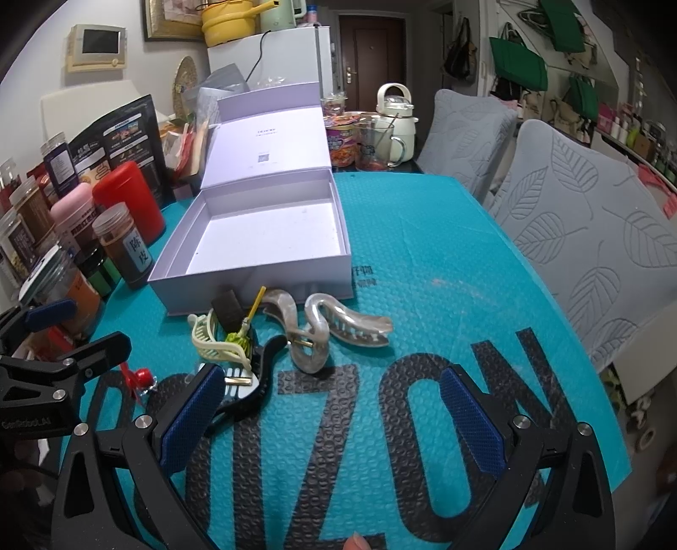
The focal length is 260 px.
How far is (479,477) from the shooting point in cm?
14.0

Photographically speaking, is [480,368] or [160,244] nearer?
[480,368]

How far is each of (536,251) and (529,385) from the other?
0.975 feet

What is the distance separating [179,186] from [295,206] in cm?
27.3

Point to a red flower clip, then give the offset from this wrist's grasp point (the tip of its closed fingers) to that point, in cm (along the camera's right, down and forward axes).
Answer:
(142, 377), offset (-18.7, 5.0, 6.4)

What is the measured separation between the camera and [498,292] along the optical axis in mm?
262

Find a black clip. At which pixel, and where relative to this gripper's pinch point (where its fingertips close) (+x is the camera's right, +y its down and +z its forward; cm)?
(258, 381), offset (-5.9, 3.6, 6.0)

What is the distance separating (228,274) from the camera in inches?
9.23

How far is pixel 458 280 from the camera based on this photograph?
281 millimetres

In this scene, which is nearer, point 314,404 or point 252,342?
point 314,404

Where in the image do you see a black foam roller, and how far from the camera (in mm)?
(227, 309), 222 mm

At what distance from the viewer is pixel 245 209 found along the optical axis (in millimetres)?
412

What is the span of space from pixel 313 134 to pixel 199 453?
49.1 centimetres

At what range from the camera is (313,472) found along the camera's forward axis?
159 millimetres

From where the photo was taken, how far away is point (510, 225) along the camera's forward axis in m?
0.418

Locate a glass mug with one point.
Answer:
(377,142)

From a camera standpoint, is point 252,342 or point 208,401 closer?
point 208,401

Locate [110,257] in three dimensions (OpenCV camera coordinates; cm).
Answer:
(-30.6, -4.3, 25.9)

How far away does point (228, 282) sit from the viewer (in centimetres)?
24.2

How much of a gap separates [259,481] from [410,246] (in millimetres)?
309

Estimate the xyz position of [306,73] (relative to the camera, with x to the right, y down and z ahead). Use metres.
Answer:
(-0.109, -0.861, 0.779)

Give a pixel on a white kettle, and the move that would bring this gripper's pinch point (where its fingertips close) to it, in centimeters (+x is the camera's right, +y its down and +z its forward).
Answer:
[398, 123], offset (14.1, -39.6, 34.3)
